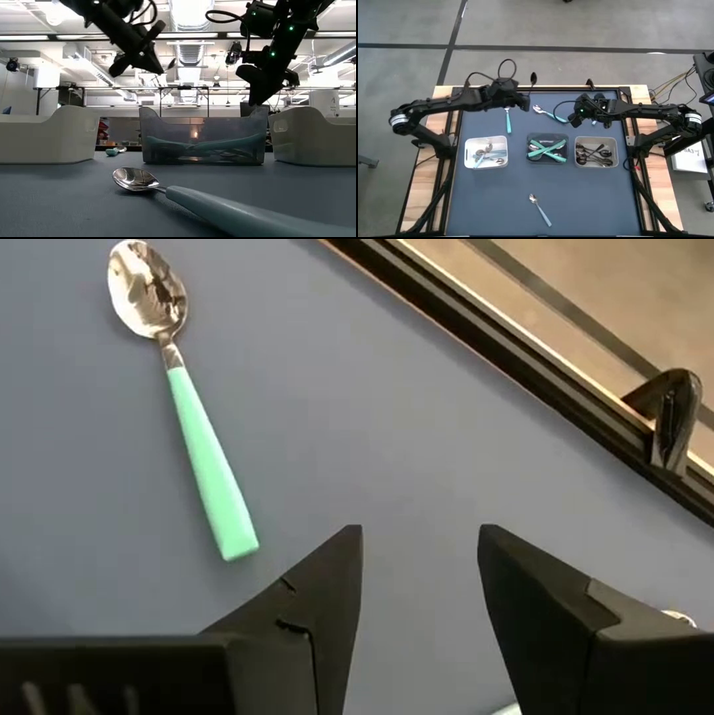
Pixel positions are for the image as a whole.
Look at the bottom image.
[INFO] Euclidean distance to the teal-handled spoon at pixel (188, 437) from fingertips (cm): 17.0
